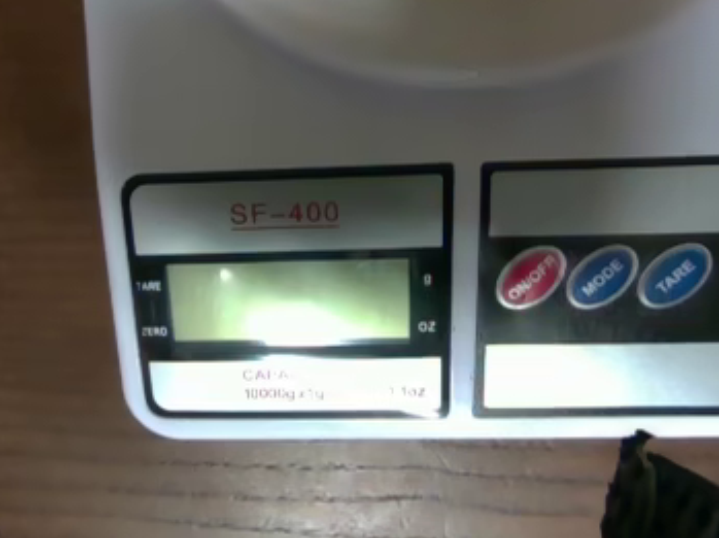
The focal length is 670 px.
[request] To point my fingers straight at the scale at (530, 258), up or down in my image?
[reply] Up
[request] Robot, how far forward along the gripper's pointing direction is the scale from your fingertips? Round it.
[reply] Approximately 2 in
[request] how far is the scale off the gripper centerline, left or right? Round it.
[reply] Right: 2 in
